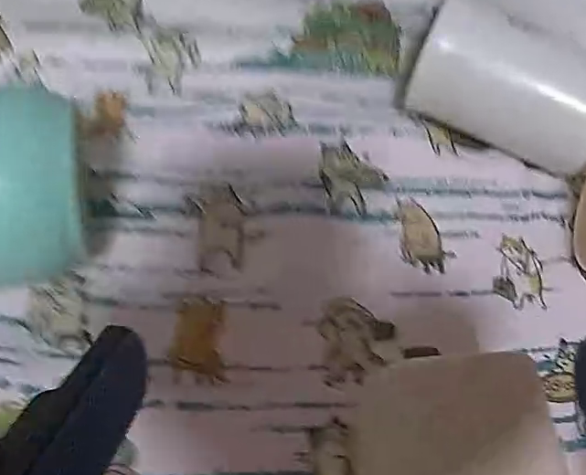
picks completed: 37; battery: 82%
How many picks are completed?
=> 37 picks
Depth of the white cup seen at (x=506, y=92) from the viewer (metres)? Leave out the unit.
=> 0.286
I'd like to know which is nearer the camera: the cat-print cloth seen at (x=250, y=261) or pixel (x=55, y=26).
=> cat-print cloth seen at (x=250, y=261)
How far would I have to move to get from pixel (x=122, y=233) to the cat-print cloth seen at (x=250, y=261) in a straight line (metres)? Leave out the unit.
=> 0.066
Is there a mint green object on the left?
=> Yes, a mint green object is at the left edge.
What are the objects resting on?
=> a pale surface printed with cartoon animals
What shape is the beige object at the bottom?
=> squarish with rounded corners
